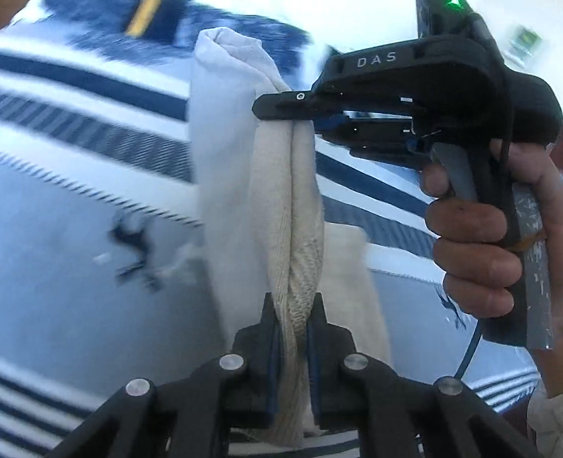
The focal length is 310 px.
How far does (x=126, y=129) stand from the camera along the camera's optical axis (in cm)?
43.0

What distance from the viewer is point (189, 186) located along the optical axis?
1.347ft

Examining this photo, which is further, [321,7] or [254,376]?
[321,7]

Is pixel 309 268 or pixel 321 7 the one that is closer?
pixel 309 268

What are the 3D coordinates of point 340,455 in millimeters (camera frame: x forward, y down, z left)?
(258, 243, -60)

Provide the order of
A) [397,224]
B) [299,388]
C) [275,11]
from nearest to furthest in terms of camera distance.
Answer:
[299,388]
[397,224]
[275,11]

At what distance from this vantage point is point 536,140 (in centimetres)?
10.5

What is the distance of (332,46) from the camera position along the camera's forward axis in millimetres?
851

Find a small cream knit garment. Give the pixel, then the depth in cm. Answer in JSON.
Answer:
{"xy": [283, 206], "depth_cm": 14.5}

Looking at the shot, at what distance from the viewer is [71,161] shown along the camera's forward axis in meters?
0.338

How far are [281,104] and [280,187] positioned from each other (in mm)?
50

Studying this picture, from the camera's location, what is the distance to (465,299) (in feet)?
0.458

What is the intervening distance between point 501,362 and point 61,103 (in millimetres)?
1025

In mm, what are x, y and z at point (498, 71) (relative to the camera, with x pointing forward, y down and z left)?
(94, -67, -92)

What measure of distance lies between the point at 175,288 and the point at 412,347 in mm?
349

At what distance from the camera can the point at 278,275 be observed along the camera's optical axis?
131mm

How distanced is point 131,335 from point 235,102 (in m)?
0.217

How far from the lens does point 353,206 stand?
601 millimetres
